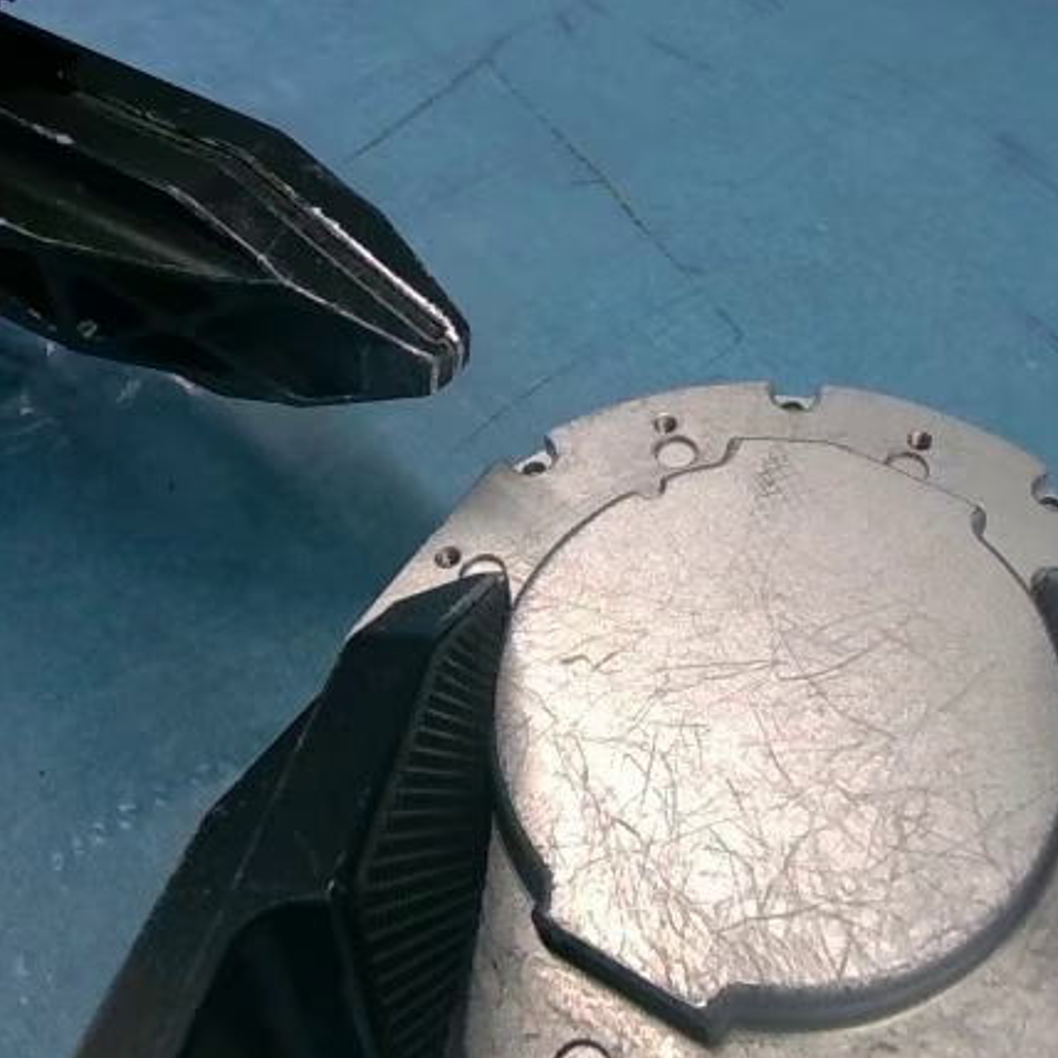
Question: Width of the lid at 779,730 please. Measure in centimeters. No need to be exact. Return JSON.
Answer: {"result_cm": 5}

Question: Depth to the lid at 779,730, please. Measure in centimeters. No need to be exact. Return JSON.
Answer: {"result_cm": 9}

